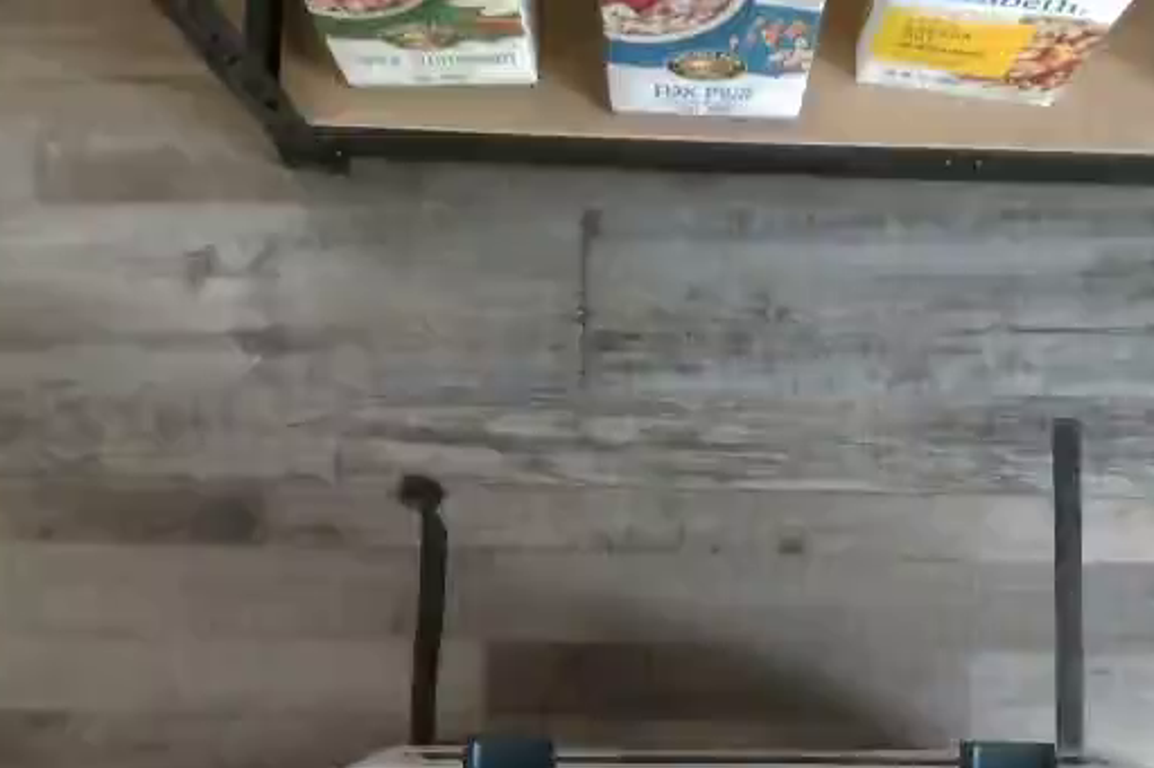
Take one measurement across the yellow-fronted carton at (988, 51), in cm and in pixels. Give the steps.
Actual span: about 14.0 cm
Endpoints: (859, 51), (1091, 51)
Span in the image = 1091 - 859 = 232 px
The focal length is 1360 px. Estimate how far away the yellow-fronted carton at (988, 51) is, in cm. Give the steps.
Distance from the camera = focal length * actual span / span in the image = 1360 * 14.0 / 232 = 82.1 cm
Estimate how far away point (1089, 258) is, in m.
0.983
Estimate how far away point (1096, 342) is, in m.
0.980
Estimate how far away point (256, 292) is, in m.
0.997
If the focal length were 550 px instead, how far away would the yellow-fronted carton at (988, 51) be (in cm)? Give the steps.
Distance from the camera = focal length * actual span / span in the image = 550 * 14.0 / 232 = 33.2 cm
